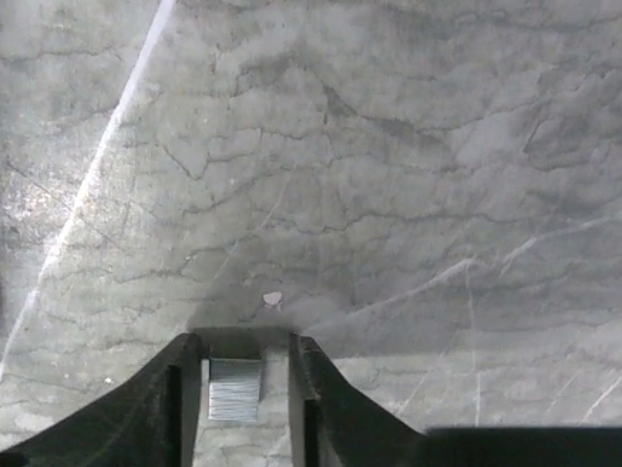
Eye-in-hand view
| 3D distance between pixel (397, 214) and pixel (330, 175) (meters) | 0.018 |
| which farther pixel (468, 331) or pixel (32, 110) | pixel (468, 331) |
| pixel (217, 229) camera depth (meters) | 0.136 |
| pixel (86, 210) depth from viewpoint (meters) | 0.132 |
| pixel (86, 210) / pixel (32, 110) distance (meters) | 0.023 |
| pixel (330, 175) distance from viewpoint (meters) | 0.133 |
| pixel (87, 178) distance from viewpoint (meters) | 0.128 |
